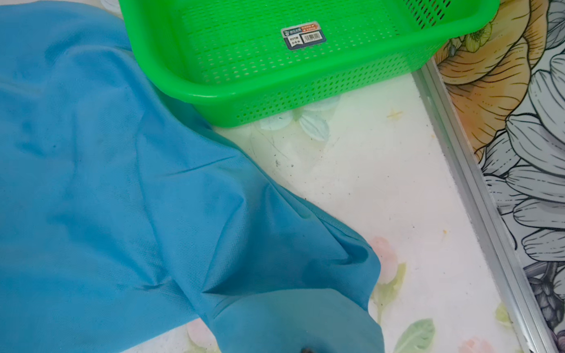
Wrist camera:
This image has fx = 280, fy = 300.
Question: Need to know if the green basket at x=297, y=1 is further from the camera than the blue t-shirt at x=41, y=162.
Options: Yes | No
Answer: Yes

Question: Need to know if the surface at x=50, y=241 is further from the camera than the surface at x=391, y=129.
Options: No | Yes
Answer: No

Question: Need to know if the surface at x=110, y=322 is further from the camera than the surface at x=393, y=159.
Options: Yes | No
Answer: No

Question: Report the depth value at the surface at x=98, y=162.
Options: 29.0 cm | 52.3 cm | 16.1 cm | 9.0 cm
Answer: 29.0 cm

